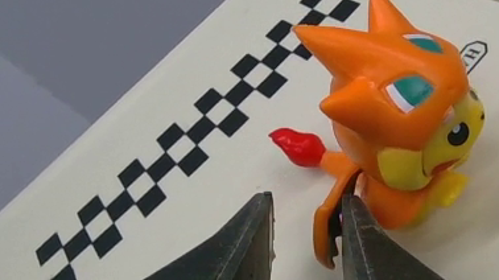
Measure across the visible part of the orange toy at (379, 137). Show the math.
Physical size: about 5.9 cm
Opposite edges: (328, 26), (418, 220)
Size in pixels = sqrt((418 - 328)^2 + (220 - 26)^2) = 214 px
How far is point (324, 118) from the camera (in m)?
0.21
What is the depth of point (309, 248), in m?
0.17
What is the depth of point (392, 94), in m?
0.12
